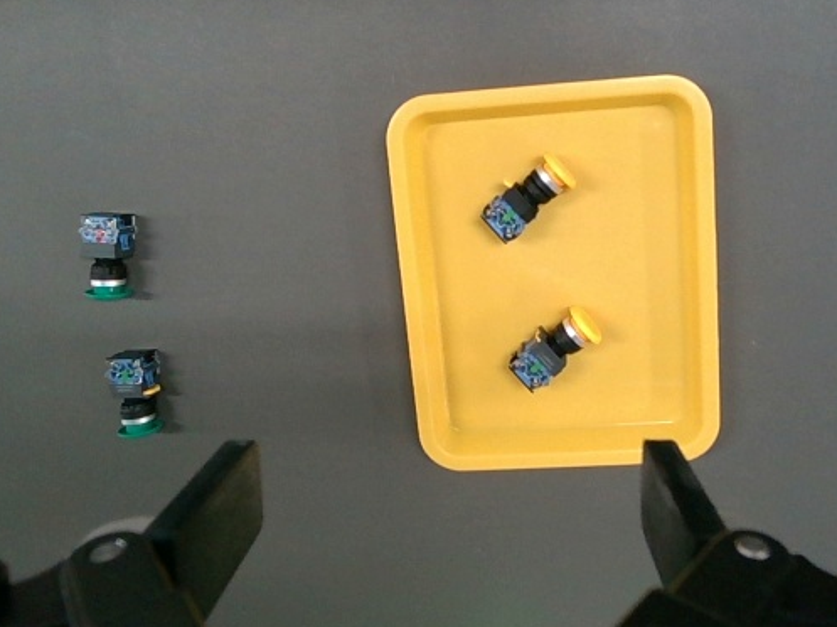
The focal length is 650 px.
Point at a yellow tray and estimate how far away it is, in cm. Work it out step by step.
Position in the image: (620, 246)
Edge pixels: (545, 86), (576, 464)
Apparent size = sqrt((576 - 545)^2 + (464 - 86)^2) = 379 px
Real size: about 33.2 cm
Depth = focal length * real size / apparent size = 650 * 33.2 / 379 = 56.9 cm
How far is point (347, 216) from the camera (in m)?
0.590
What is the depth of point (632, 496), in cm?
61.2
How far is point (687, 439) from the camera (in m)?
0.575
